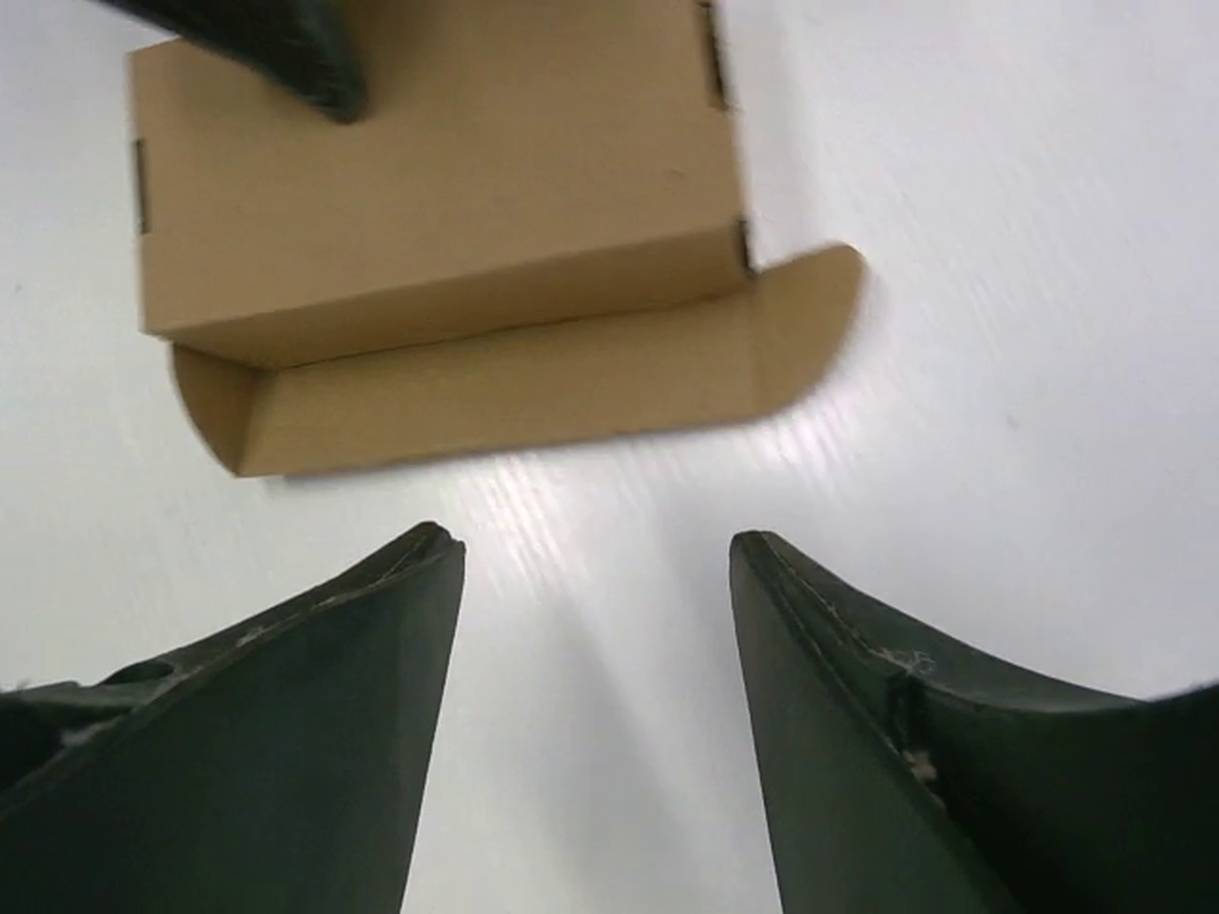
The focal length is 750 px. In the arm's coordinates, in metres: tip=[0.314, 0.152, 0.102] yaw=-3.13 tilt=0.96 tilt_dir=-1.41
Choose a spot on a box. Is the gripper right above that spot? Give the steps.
Box: at (501, 261)
Spot straight below the gripper: (662, 533)
Error right in the image ≈ -0.037 m
Error up in the image ≈ 0.075 m
Image right, in the arm's axes = (cos(yaw), sin(yaw)) = (cos(-3.13), sin(-3.13)) = (-1.000, -0.012)
Image up, in the arm's axes = (-sin(yaw), cos(yaw)) = (0.012, -1.000)
Move = error right × image right + error up × image up = -0.037 × (-1.000, -0.012) + 0.075 × (0.012, -1.000) = (0.038, -0.075) m
Goal = tip + move = (0.314, 0.152) + (0.038, -0.075) = (0.352, 0.077) m
Length of the move = √(0.038² + (-0.075)²) = 0.084 m
Lined up (within 0.02 m)? 0.084 ≥ 0.02, so no
